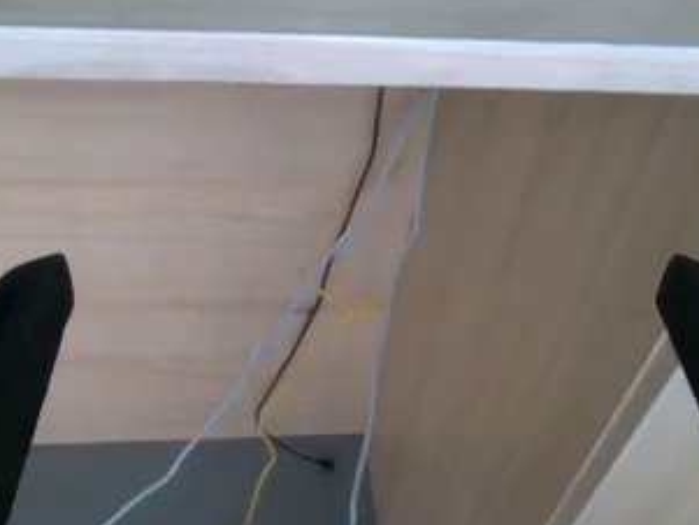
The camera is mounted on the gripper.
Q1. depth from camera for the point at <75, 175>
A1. 85.4 centimeters.

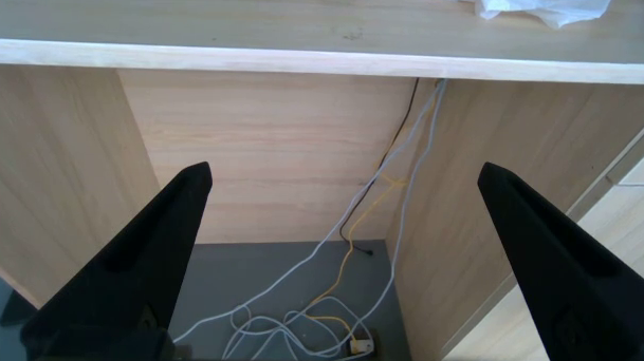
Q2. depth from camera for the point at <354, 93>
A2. 84.3 centimeters.

